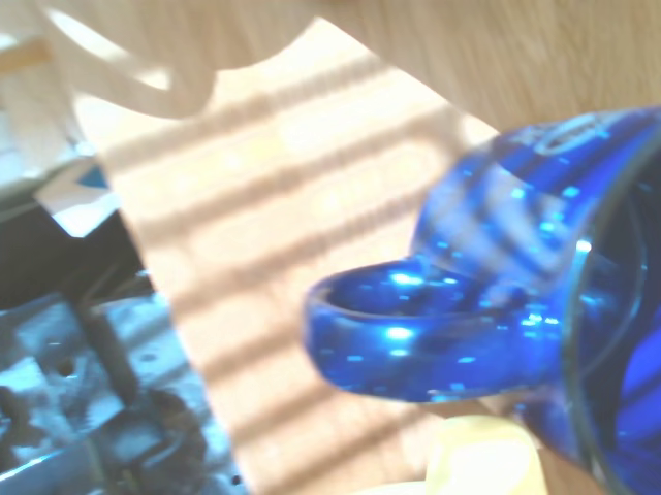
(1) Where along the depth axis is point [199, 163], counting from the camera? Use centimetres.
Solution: The camera is 17.6 centimeters from point [199, 163].
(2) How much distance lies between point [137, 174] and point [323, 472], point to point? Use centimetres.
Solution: 10.8 centimeters or so.
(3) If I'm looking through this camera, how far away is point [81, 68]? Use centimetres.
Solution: It's 16.4 centimeters away.
